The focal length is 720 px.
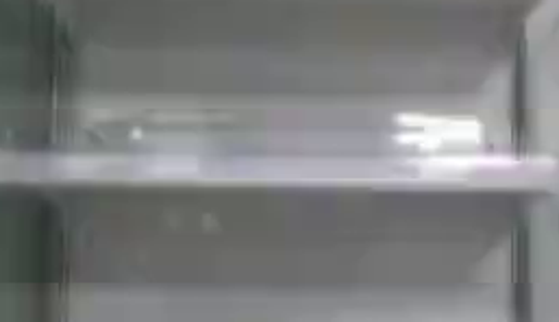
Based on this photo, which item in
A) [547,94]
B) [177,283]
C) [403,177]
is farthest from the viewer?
[177,283]

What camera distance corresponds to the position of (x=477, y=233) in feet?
4.587

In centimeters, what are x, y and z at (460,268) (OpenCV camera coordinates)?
(36.2, 21.5, 139.6)

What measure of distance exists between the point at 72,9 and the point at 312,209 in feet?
1.997

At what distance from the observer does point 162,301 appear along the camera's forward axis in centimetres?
142.6

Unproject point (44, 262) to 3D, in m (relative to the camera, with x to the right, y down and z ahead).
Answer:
(-0.436, 0.193, 1.410)

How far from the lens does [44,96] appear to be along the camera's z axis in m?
1.437

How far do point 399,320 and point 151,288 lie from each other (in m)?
0.490

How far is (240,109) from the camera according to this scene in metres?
1.467

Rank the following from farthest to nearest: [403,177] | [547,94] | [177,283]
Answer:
[177,283]
[547,94]
[403,177]

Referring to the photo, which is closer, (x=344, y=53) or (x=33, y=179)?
(x=33, y=179)

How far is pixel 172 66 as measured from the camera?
1478mm

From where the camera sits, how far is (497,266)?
138.9cm

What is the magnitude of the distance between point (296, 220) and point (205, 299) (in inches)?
9.24

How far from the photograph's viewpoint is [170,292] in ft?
4.680

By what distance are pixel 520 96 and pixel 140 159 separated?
76.9cm

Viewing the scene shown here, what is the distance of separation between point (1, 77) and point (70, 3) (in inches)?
10.79

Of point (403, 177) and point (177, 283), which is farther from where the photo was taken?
point (177, 283)

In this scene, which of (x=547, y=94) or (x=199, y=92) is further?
(x=199, y=92)

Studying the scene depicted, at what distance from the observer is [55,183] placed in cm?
110.8

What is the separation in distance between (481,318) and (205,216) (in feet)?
1.917

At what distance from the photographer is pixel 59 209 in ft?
4.686

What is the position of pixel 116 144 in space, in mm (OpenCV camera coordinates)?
(-314, -29, 1470)
